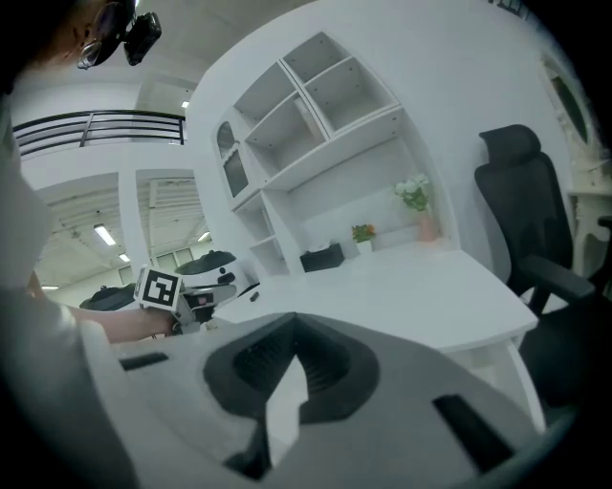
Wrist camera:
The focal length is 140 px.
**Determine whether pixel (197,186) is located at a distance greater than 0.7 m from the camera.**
yes

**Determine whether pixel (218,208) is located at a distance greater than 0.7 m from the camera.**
yes

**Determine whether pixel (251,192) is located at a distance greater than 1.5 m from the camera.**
no

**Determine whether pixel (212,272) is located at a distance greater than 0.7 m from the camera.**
yes

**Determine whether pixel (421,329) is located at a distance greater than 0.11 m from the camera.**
yes

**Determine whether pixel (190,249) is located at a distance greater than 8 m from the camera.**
no

